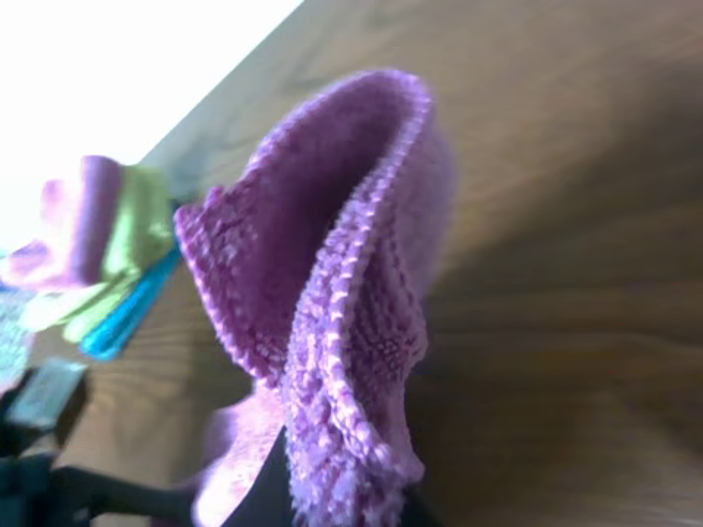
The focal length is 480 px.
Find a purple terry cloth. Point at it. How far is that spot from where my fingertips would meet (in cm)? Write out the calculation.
Where the fingertips would meet: pixel (322, 435), depth ≈ 9.5 cm
Purple terry cloth: pixel (56, 264), depth ≈ 39.5 cm
Ahead = object depth − fingertip depth = 39.5 − 9.5 = 30.0 cm
Right of the fingertips ≈ -22.4 cm
Down from the fingertips ≈ -3.2 cm
Straight-line distance = √(ahead² + right² + down²) = √(30.0² + (-22.4)² + (-3.2)²) = 37.6 cm
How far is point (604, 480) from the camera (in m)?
0.131
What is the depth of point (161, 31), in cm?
51.3
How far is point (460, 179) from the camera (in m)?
0.206
